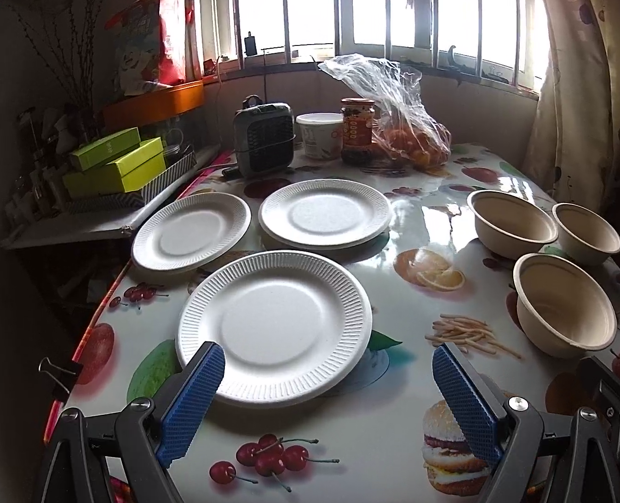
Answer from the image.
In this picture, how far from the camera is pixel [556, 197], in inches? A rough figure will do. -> Maybe 19 inches.
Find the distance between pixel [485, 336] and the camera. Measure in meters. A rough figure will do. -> 0.21 meters or so.
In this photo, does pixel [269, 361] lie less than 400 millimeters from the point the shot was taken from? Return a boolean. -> True
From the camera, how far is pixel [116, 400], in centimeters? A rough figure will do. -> 18 centimeters, roughly.
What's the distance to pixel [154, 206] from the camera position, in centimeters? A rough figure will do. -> About 51 centimeters.
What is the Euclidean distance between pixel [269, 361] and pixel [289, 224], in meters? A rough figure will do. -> Roughly 0.19 meters.
